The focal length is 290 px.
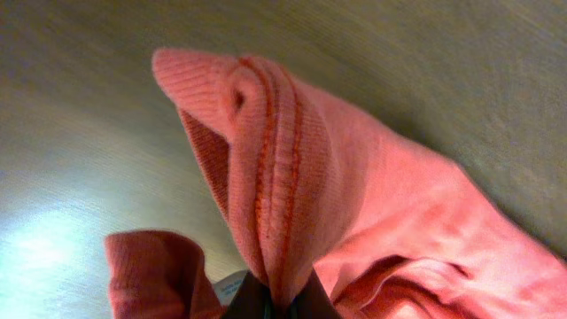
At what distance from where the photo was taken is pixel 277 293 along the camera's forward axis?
7.0 centimetres

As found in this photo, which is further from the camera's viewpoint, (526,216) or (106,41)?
(526,216)

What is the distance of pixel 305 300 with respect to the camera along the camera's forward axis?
6.1 centimetres

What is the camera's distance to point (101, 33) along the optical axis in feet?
0.568

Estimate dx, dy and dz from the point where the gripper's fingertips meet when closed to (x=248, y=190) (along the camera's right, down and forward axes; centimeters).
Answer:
(-0.9, -2.5, -1.7)

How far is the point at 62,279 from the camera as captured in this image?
0.658 feet

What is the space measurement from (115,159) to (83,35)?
78 mm

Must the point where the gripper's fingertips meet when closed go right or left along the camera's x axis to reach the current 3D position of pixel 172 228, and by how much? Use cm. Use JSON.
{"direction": "left", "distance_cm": 7.6}

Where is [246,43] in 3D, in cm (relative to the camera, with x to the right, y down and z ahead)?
(-2.4, -7.2, 17.8)

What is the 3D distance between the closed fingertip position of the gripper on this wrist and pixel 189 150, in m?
0.118

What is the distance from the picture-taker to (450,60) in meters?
0.185

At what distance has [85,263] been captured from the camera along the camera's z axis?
0.653ft

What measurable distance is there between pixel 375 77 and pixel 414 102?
3.1 centimetres

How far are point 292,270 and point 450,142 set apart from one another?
16.8cm

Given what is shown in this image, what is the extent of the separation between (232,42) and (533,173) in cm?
22.5

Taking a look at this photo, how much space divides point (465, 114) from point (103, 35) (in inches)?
9.33

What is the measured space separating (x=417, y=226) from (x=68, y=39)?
0.826ft

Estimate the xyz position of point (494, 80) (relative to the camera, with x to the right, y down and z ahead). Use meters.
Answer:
(0.139, -0.053, 0.188)

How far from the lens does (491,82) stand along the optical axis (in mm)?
188

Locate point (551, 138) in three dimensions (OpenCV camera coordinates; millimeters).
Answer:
(184, -15, 197)

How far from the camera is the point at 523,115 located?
0.633ft

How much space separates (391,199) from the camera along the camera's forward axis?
0.596 ft

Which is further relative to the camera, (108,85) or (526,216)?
(526,216)

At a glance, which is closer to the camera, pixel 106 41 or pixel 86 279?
pixel 106 41

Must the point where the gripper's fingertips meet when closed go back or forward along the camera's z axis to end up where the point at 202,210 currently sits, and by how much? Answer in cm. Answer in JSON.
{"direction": "forward", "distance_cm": 10.0}
